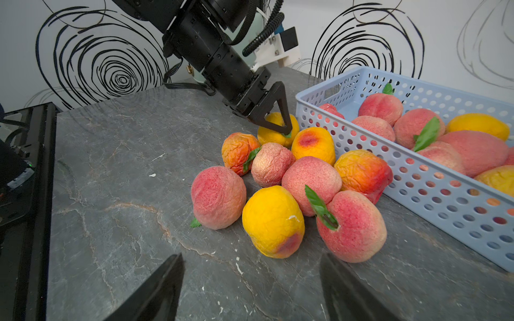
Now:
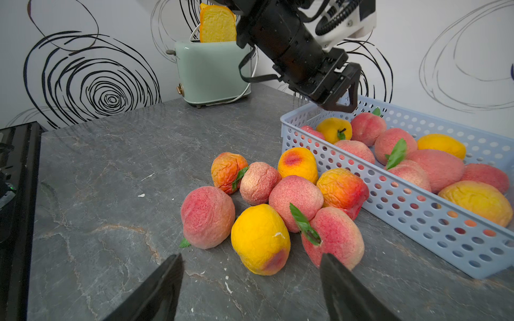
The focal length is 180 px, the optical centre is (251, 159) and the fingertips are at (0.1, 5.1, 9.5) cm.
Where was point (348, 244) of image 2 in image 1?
[370, 230]
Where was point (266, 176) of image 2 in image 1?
[280, 158]
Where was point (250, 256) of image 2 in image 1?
[262, 239]
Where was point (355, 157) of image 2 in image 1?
[380, 138]
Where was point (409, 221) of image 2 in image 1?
[437, 208]
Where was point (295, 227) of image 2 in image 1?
[310, 211]
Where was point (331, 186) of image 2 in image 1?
[351, 169]
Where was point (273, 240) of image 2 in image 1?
[287, 223]
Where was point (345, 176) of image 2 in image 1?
[367, 158]
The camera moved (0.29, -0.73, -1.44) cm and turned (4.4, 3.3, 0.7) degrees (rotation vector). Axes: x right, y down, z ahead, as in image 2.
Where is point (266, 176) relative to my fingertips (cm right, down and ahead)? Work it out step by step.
Match in image 1: (280, 158)
Lens distortion: small
Without the rotation = (280, 158) rotated by (-4.4, -3.3, -0.7) degrees = (270, 172)
Parallax in x = 270 - 266 = 4 px, too small to triangulate
Depth ≈ 27.3 cm
Right of the camera = (x - centre x) · depth / focal length = (266 - 251) · 27.3 / 180 = 2.3 cm
Down from the camera = (y - centre y) · depth / focal length = (176 - 159) · 27.3 / 180 = 2.6 cm
Offset = (right, down, depth) - fingertips = (2.3, 2.6, 27.3) - (0.1, 5.1, 9.5) = (2.2, -2.5, 17.8) cm
Would the fingertips close on that exact spot? no
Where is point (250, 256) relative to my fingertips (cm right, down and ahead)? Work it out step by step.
Match in image 1: (262, 239)
Lens distortion: small
Without the rotation = (262, 239) rotated by (-4.4, -3.3, -0.7) degrees = (253, 256)
Parallax in x = 253 - 250 = 3 px, too small to triangulate
Depth ≈ 18.4 cm
Right of the camera ≈ -0.1 cm
Down from the camera ≈ 9.3 cm
Offset = (right, down, depth) - fingertips = (-0.1, 9.3, 18.4) - (0.1, 5.1, 9.5) = (-0.2, 4.2, 8.9) cm
Would the fingertips close on that exact spot? no
